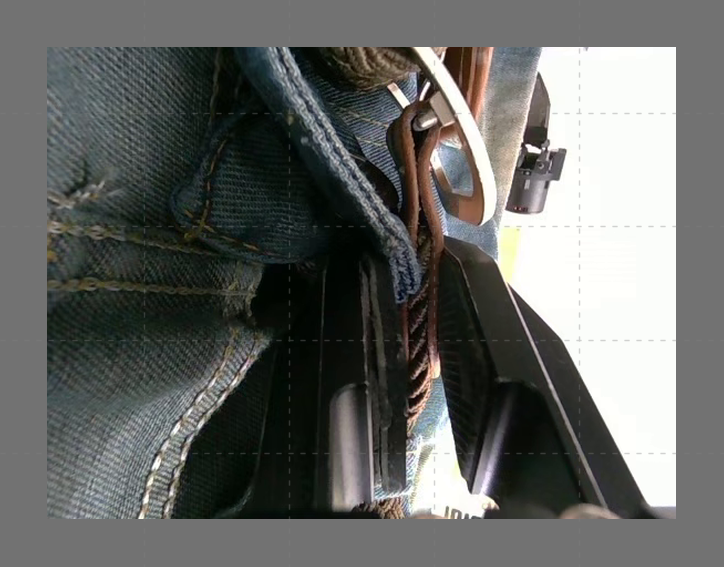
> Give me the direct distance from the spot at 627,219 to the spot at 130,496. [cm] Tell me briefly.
Roughly 69.5 cm.
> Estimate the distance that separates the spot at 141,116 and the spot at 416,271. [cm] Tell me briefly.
Looks like 5.2 cm.
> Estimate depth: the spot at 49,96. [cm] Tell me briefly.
5.6 cm from the camera.
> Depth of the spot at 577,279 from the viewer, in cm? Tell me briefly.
64.3 cm.
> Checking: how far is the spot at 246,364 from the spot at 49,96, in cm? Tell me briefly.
approx 5.2 cm
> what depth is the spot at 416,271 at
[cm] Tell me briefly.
About 8.1 cm.
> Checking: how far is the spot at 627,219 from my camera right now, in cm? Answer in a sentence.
The depth is 61.7 cm.
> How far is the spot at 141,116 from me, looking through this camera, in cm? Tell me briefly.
6.5 cm, roughly.
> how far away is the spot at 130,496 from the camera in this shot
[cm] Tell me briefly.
Roughly 7.2 cm.
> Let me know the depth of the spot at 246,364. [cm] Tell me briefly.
About 8.4 cm.
